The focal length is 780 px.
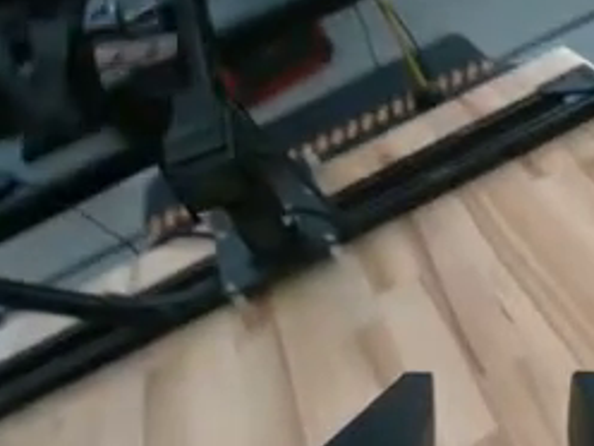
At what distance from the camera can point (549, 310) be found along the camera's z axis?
598 mm

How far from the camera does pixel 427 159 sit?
2.778 ft

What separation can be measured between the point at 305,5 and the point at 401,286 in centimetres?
53.7

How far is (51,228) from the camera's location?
1194 millimetres

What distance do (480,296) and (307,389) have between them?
0.17 metres

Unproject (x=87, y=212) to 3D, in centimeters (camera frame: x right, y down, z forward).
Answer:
(-28.9, -1.3, 118.2)

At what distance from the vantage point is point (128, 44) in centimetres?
49.6

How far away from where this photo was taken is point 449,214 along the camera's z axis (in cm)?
77.2

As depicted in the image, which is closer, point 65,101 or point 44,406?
point 65,101

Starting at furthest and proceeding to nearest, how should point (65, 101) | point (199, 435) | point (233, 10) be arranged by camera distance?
point (233, 10), point (199, 435), point (65, 101)

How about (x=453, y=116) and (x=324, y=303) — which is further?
(x=453, y=116)

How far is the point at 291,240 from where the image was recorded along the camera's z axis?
79.7 centimetres

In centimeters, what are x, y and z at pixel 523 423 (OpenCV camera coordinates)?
(16.0, 14.1, 52.2)

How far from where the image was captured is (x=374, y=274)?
0.75 metres

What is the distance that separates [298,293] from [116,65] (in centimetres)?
34.6

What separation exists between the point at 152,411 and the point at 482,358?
1.040 ft

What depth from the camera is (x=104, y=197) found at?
1.19 m

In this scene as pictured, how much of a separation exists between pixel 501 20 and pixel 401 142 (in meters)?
2.44

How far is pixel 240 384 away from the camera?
705 mm

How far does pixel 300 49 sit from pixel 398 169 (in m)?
0.38

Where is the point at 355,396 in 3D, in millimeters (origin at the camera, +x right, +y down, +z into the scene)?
(49, 141, 624)

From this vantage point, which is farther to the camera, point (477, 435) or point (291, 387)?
point (291, 387)

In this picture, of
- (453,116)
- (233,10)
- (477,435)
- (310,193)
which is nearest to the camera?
(477,435)
